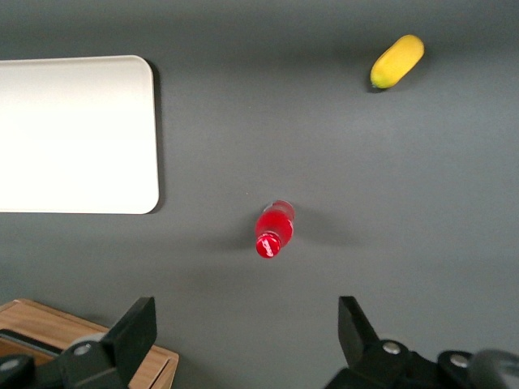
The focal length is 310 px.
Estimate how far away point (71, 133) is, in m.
0.551
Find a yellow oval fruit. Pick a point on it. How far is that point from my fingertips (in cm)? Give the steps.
Where the fingertips would meet: at (243, 302), depth ≈ 15.5 cm
Yellow oval fruit: at (404, 54), depth ≈ 43.8 cm
Forward = object depth − fingertip depth = 43.8 − 15.5 = 28.3 cm
Right of the fingertips ≈ 20.9 cm
Down from the fingertips ≈ -25.2 cm
Straight-line distance = √(forward² + right² + down²) = √(28.3² + 20.9² + (-25.2)²) = 43.3 cm
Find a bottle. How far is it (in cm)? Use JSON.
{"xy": [274, 227], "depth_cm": 38.0}
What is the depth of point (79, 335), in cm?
55.2
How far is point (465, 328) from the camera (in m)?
0.530
